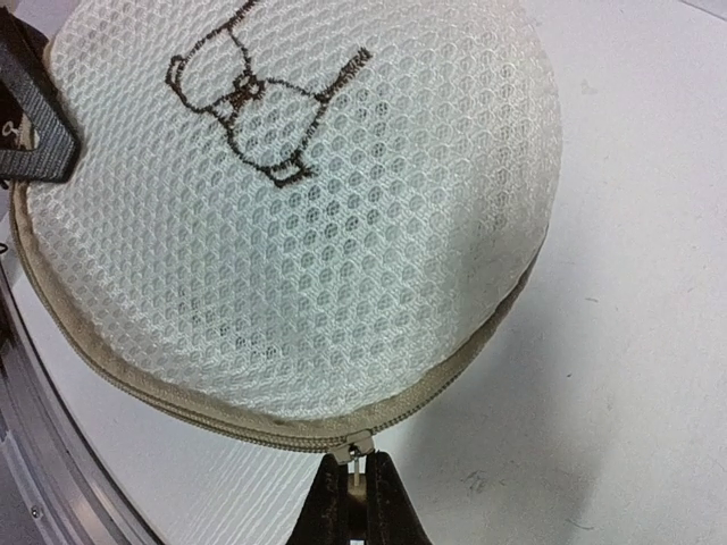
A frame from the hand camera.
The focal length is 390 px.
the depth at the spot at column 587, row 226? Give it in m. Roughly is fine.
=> 0.20 meters
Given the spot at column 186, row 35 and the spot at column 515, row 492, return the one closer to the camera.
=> The spot at column 186, row 35
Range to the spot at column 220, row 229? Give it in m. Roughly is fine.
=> 0.10 meters
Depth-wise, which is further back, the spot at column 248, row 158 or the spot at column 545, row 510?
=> The spot at column 545, row 510
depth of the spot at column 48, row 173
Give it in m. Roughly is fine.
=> 0.09 meters
